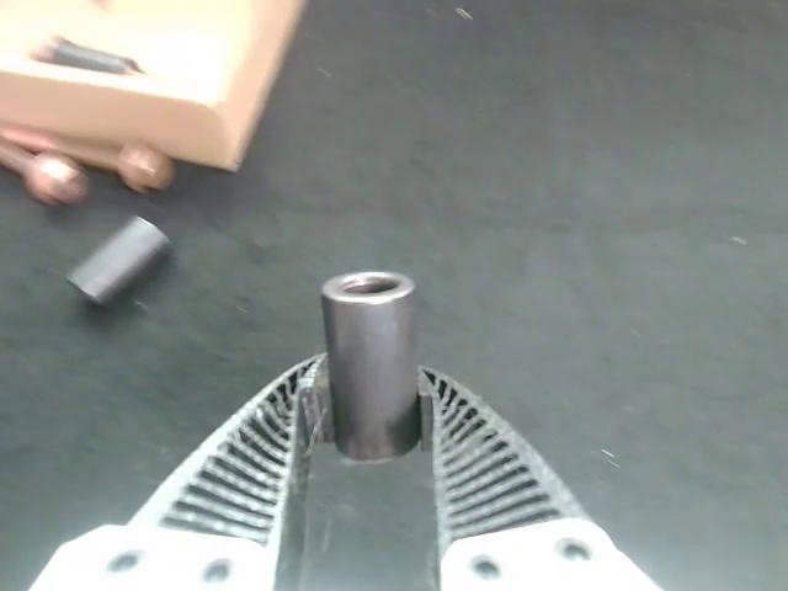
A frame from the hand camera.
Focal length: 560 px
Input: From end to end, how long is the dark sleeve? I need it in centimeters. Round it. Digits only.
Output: 4
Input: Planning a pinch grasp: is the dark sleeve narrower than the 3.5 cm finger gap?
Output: Yes.
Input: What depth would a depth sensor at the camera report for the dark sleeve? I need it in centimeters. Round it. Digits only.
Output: 11
